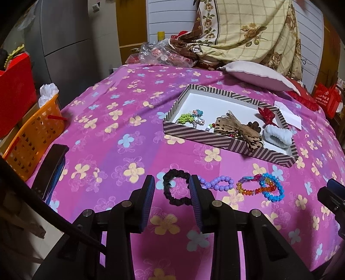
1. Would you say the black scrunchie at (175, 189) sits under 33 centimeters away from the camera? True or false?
True.
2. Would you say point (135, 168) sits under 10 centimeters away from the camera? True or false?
False.
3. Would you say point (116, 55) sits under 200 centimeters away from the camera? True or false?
True.
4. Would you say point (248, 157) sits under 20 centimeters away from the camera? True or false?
False.
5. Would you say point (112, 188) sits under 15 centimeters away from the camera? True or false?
False.
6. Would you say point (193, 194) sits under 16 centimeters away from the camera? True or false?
True.
